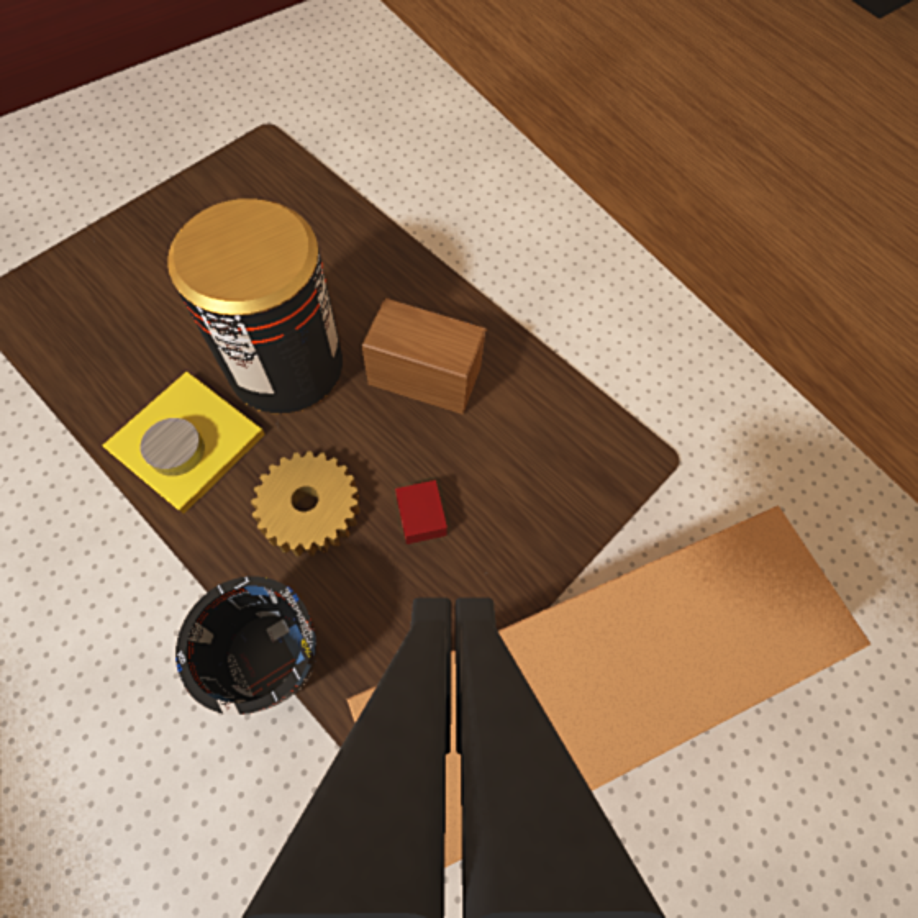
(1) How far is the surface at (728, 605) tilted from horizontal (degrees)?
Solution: 0°
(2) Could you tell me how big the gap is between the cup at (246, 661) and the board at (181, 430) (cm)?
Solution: 7.3 cm
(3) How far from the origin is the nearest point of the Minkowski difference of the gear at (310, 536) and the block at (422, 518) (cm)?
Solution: 2.2 cm
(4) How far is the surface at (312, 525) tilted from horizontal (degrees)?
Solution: 0°
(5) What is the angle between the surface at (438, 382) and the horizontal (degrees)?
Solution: 90°
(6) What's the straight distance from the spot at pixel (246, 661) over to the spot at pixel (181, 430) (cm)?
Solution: 13.9 cm
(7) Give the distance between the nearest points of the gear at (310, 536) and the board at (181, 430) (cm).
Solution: 2.5 cm
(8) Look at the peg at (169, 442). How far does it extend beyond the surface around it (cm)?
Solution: 1.1 cm
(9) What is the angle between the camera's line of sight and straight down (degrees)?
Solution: 24°
